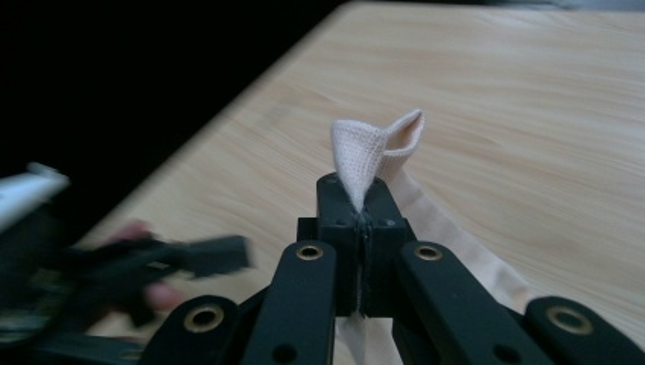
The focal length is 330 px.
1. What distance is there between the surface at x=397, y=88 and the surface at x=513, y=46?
11.7 centimeters.
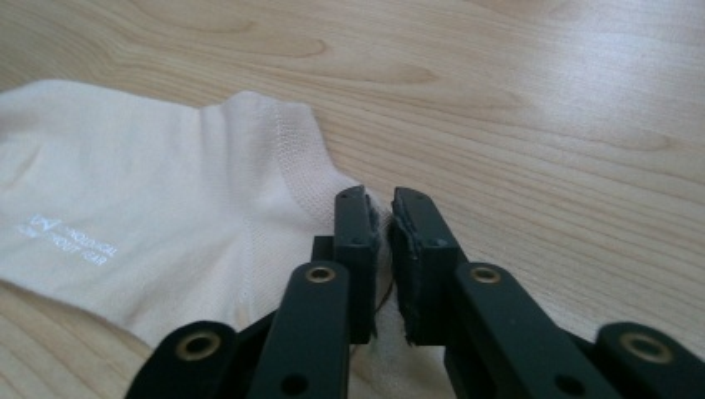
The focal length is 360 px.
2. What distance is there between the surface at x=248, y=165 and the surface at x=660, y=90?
15.1 centimeters.
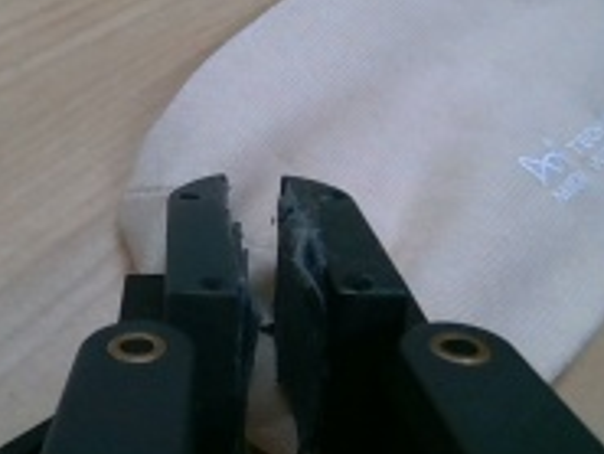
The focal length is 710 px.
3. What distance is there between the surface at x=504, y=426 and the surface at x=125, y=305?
4.6 centimeters.
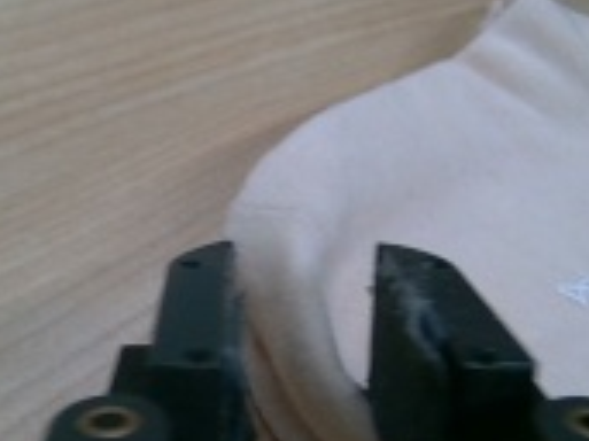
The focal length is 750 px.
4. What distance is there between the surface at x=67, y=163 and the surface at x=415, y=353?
8.5 centimeters.
